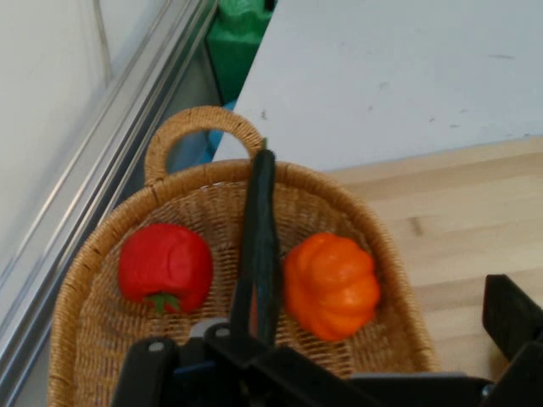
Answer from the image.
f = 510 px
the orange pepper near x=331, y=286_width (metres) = 0.076
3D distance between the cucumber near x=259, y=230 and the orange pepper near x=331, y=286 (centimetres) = 7.2
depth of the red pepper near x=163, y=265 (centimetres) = 39.6
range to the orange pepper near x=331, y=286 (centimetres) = 36.6
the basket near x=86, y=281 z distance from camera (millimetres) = 408
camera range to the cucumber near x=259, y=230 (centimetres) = 39.7
